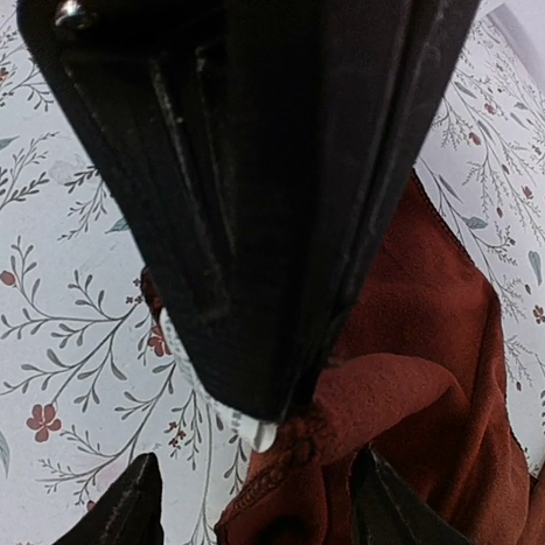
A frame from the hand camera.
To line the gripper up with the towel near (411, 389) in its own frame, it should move 0.068 m to the right and 0.028 m down.
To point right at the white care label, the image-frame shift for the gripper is up.
